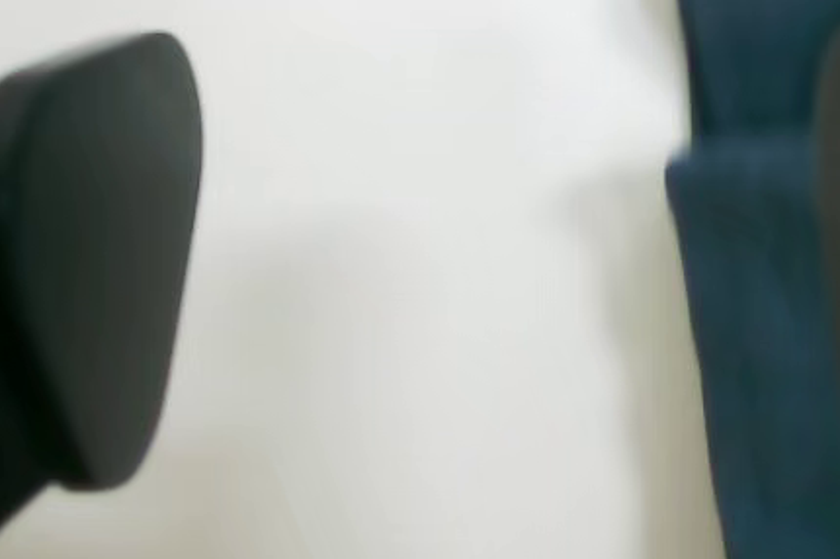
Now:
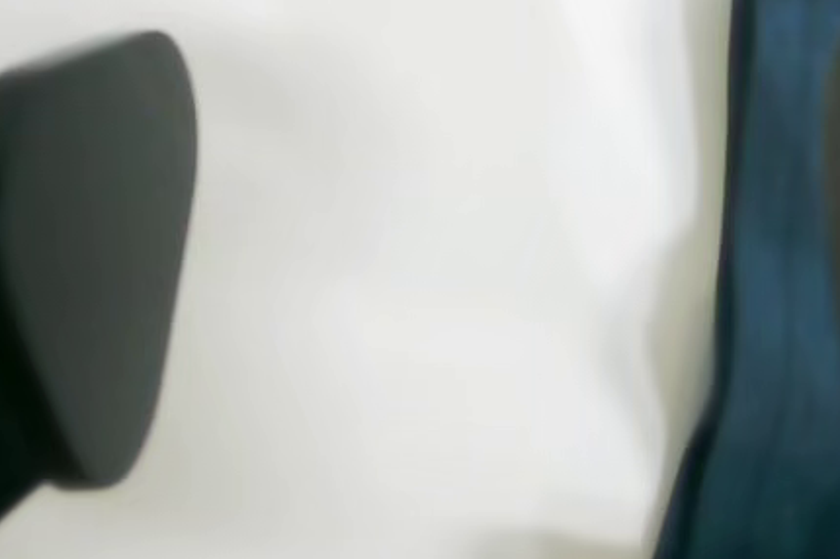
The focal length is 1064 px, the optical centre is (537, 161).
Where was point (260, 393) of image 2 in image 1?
[389, 146]
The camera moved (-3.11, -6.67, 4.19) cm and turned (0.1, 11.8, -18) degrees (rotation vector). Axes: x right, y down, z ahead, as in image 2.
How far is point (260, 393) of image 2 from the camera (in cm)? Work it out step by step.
In image 1: (389, 146)
Lens distortion: small
Corrected for the turn = (389, 146) rotated by (-0.1, -11.8, 18) degrees = (172, 64)
Disparity in y = 64 - 393 = -329 px
Pixels from centre = 64 - 161 = -97 px
Depth = (focal length * move down - pixels from centre * move ahead) / disparity = (1064 * (-6.67) - (-97) * 4.19) / (-329) = (-7096.88 - (-406.43)) / (-329) = -6690.45 / (-329) = 20.3 cm
